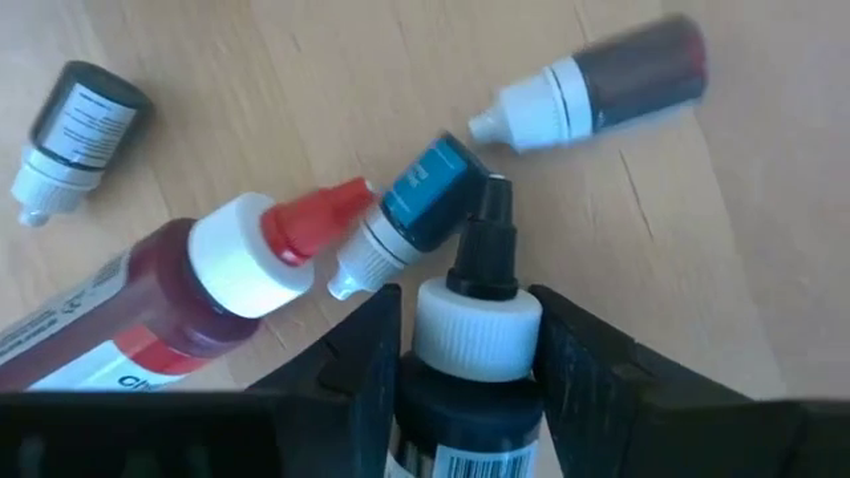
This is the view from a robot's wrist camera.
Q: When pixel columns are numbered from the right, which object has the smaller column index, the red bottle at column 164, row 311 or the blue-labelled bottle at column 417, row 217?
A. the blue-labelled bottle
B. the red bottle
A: A. the blue-labelled bottle
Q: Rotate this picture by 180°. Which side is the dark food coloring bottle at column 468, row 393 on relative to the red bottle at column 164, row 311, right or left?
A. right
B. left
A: B. left
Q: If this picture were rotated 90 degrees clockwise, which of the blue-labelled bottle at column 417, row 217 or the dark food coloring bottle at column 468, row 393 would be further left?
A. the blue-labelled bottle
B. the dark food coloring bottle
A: B. the dark food coloring bottle
